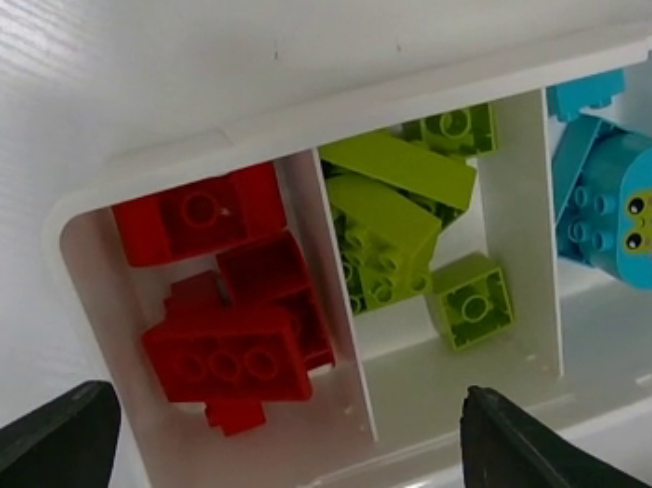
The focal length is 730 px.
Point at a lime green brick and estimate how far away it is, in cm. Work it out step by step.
Location: (470, 295)
Edges: (454, 264), (487, 337)
Apparent span = √((487 - 454)² + (337 - 264)²) = 80 px
Physical span ≈ 3.8 cm
Distance = focal length × physical span / apparent span = 730 × 3.8 / 80 = 34.7 cm
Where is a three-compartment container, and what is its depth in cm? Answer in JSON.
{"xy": [595, 349], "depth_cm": 33.0}
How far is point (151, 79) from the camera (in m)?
0.29
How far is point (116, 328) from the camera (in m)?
0.25
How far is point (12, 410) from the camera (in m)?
0.33
